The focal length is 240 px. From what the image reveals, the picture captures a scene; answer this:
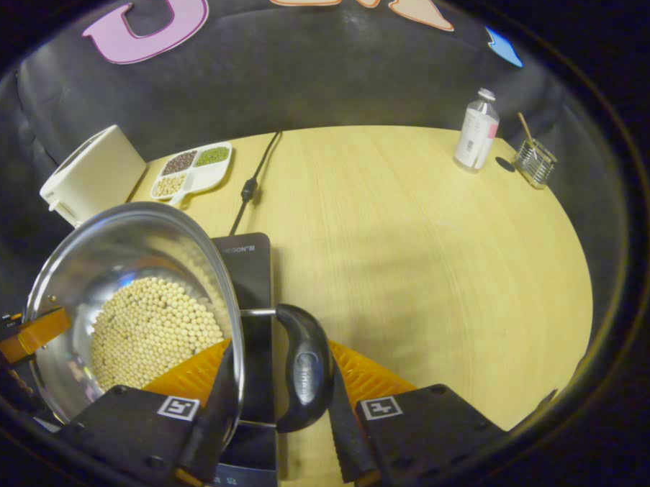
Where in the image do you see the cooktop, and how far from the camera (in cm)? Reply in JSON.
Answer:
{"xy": [250, 267], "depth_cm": 19.6}

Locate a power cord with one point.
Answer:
[252,182]

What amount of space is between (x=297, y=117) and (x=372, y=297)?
1.347 feet

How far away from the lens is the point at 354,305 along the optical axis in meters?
0.23

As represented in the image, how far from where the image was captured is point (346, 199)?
0.32 meters

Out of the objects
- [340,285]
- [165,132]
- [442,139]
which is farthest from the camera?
[442,139]

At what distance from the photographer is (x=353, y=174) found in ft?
1.16

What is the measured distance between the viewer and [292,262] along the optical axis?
0.27m

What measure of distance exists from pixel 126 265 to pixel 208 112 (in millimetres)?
369

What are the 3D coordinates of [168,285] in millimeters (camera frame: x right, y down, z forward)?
(-148, 46, 181)

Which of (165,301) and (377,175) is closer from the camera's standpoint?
(165,301)

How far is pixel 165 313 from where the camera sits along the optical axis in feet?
0.54

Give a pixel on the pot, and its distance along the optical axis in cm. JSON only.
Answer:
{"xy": [120, 249], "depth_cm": 16.2}

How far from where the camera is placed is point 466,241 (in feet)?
0.91

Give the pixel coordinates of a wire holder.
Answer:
[533, 164]

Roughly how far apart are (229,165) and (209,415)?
1.382ft

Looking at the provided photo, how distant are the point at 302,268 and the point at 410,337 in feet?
0.49

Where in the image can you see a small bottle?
(477, 131)

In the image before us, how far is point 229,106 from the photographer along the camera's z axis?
34.9 centimetres

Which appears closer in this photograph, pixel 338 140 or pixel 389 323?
pixel 389 323

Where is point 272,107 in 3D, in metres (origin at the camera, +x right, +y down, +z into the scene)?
(-0.088, -0.306, 0.376)

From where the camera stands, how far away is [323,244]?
0.921 feet
